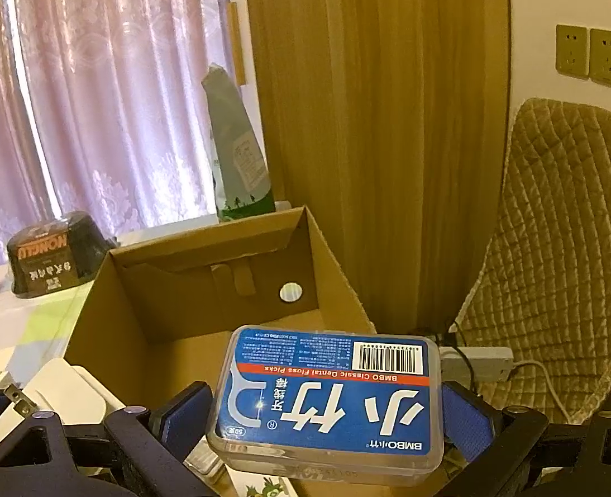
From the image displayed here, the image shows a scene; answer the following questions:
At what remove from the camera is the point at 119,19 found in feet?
4.03

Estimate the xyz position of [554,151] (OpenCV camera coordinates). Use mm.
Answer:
(405, -170, 589)

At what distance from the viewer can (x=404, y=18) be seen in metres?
0.65

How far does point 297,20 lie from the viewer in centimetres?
62.7

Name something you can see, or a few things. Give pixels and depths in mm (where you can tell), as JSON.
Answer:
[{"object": "adapter", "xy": [63, 392], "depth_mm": 154}, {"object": "quilted chair", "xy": [589, 247], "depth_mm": 523}, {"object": "green-white bag", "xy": [237, 152], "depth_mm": 543}, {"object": "cardboard box", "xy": [125, 314], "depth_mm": 400}, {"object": "clear dental floss pick box", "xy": [327, 397]}, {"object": "power strip", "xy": [477, 365], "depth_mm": 714}]

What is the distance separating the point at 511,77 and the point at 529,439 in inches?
33.62

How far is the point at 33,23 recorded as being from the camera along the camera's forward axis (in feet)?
3.73

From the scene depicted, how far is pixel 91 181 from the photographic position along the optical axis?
1.47 metres

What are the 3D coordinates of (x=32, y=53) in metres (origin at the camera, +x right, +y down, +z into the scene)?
(-1.012, -0.747, 1.185)

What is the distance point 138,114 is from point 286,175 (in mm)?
952

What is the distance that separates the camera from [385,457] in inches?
4.26

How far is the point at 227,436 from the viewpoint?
0.374 feet

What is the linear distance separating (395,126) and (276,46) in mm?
264

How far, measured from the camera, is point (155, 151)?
1.49 metres

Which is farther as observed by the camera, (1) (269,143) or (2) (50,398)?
(1) (269,143)

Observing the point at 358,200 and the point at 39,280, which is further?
the point at 358,200

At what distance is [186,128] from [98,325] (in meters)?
1.27

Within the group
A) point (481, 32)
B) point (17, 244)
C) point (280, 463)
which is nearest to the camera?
point (280, 463)
